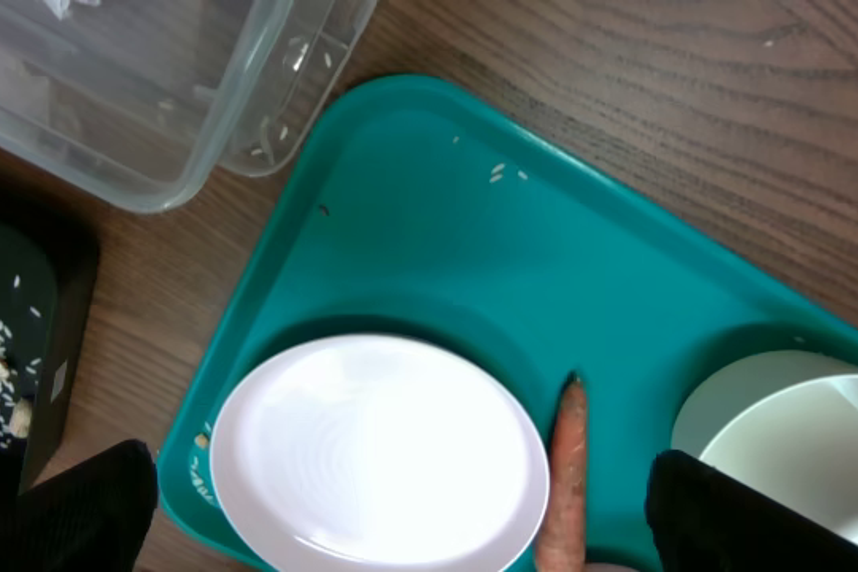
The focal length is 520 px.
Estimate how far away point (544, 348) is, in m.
0.269
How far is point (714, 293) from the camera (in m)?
0.251
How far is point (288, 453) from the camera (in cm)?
30.0
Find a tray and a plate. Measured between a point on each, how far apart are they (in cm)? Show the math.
Tray: at (531, 269), depth: about 25.4 cm
Plate: at (378, 455), depth: about 29.7 cm
Difference in the image plane: about 13.0 cm
Depth difference = 29.7 - 25.4 = 4.3 cm
Total distance = sqrt(difference in the image plane^2 + depth difference^2) = sqrt(13.0^2 + 4.3^2) = 13.7 cm
